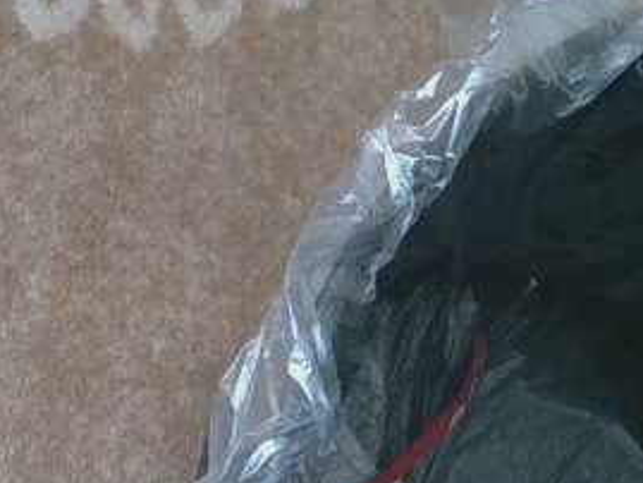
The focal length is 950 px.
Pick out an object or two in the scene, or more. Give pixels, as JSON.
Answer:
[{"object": "liner", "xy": [541, 20]}]

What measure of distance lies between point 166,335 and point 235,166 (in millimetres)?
97

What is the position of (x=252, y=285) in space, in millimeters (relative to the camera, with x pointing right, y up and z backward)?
(-36, -22, -469)

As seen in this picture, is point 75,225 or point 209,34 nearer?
point 75,225

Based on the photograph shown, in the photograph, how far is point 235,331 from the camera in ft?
1.51

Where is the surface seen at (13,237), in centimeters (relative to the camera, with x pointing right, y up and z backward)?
(-14.8, 0.2, -43.8)

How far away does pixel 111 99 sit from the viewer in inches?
18.64

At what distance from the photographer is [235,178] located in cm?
48.3

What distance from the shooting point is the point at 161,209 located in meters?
0.47

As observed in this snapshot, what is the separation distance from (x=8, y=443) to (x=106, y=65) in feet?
0.65

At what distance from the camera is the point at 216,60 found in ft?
1.64

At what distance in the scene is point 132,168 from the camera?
1.531 ft

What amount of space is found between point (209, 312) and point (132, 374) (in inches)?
1.92

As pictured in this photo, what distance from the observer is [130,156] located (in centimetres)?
46.8

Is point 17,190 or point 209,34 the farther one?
point 209,34

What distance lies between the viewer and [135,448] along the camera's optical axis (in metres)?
0.43

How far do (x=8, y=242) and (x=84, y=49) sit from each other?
11.1cm
